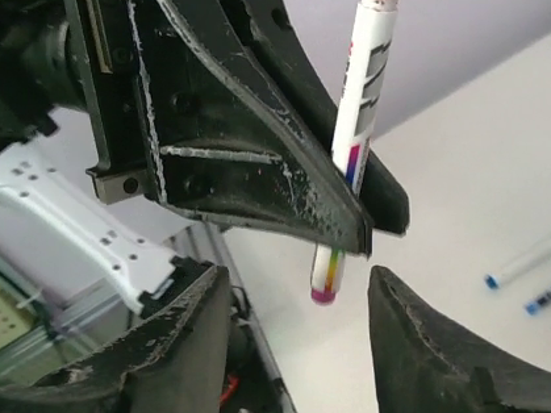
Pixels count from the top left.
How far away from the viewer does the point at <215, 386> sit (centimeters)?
12.1
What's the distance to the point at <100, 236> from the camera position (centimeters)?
49.9
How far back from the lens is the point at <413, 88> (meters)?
0.857
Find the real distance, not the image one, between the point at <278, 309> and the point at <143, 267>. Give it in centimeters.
19.2
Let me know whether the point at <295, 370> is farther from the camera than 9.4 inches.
yes
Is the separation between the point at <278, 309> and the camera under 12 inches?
no
